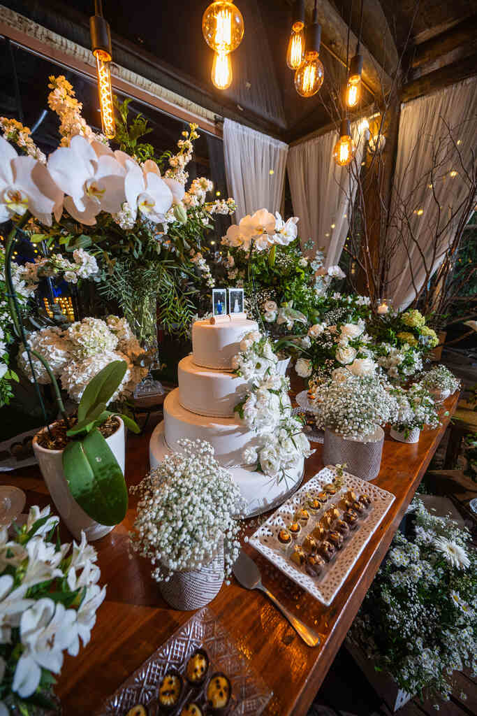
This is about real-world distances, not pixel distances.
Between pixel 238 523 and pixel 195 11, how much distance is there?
10.1 ft

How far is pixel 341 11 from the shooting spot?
1854 millimetres

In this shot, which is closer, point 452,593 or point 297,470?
point 297,470

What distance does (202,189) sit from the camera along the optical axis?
3.51 ft

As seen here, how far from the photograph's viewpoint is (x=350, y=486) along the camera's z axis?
83 cm

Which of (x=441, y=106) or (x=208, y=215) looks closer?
(x=208, y=215)

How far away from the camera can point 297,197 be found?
320 cm

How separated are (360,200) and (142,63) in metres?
2.02

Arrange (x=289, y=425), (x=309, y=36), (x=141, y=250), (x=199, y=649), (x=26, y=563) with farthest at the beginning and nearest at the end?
(x=309, y=36)
(x=141, y=250)
(x=289, y=425)
(x=199, y=649)
(x=26, y=563)

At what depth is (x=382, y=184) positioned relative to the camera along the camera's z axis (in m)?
2.47

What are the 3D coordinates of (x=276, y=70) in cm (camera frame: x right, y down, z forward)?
(36, -273, 265)

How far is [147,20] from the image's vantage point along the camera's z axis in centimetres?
192

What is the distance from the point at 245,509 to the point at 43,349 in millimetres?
705

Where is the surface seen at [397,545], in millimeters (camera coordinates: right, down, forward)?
(677, 798, 1195)

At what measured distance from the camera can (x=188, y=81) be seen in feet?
7.86

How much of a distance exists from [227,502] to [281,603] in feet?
0.85

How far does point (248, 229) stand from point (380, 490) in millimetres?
980

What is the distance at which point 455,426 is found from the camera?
5.44ft

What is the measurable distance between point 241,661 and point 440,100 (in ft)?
11.5

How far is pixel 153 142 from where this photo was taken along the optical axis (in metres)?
2.35

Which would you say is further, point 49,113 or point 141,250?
point 49,113

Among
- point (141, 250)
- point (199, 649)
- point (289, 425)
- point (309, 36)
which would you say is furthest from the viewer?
point (309, 36)

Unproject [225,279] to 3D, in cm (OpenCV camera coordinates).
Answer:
(-7, -41, 147)
